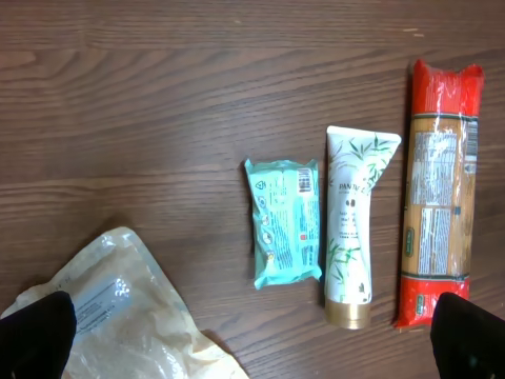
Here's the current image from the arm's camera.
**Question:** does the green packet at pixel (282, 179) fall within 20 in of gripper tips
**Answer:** yes

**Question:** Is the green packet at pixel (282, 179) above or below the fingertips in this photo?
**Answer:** above

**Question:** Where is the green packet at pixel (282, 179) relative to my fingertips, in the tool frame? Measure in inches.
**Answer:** right 1.4; down 2.8; forward 9.7

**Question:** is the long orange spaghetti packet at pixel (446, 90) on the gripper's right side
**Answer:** yes

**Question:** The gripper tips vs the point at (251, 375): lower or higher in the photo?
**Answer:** higher

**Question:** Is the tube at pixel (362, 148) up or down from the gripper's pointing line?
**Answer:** down

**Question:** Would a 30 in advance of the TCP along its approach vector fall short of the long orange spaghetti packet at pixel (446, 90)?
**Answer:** no

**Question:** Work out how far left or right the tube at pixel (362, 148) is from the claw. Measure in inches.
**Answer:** right 4.7

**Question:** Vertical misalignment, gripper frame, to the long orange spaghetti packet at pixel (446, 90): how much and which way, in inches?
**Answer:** up 0.3

